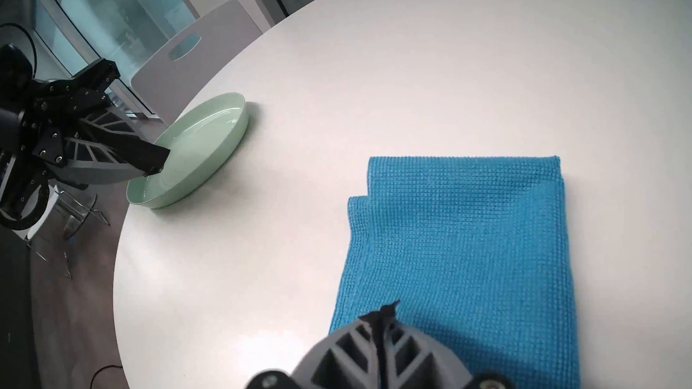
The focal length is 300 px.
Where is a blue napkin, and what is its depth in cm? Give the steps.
Location: (460, 238)
Edge pixels: (334, 309), (575, 309)
Span in the image = 575 - 334 = 241 px
Physical span: about 11.8 cm
Distance from the camera = focal length * physical span / span in the image = 300 * 11.8 / 241 = 14.7 cm
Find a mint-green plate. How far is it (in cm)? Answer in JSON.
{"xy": [199, 150], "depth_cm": 35.7}
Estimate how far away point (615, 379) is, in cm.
11.0
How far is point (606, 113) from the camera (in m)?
0.182
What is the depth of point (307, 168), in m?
0.257
